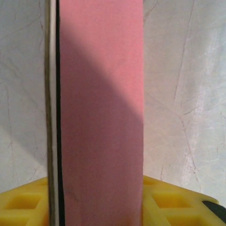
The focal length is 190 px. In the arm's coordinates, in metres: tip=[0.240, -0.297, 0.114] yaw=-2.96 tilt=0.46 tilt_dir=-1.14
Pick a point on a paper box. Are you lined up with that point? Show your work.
Paper box: at (100, 113)
Going straight down, the gripper lands at: (96, 183)
Gap right in the picture ≈ 0.006 m
Gap up in the picture ≈ 0.036 m
Picture right, in the arm's axes = (cos(yaw), sin(yaw)) = (cos(-2.96), sin(-2.96)) = (-0.984, -0.181)
Picture up, in the arm's axes = (-sin(yaw), cos(yaw)) = (0.181, -0.984)
Move = gap right × picture right + gap up × picture up = 0.006 × (-0.984, -0.181) + 0.036 × (0.181, -0.984) = (0.001, -0.037) m
New position = tip + move = (0.240, -0.297) + (0.001, -0.037) = (0.241, -0.334) m
Distance to move = √(0.001² + (-0.037)²) = 0.037 m
Lined up (within 0.02 m)? 0.037 ≥ 0.02, so no
